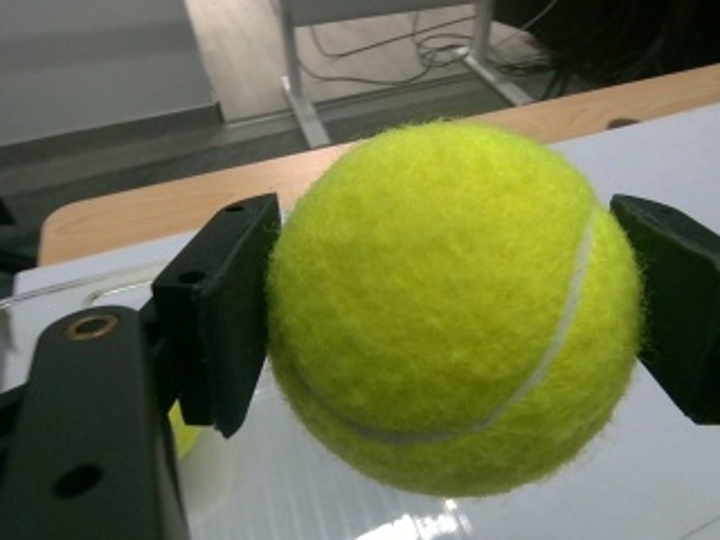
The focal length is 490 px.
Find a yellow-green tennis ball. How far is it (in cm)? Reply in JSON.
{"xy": [453, 284], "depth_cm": 7.4}
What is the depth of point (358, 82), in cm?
196.7
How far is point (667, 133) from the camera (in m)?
0.471
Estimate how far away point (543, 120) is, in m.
0.522
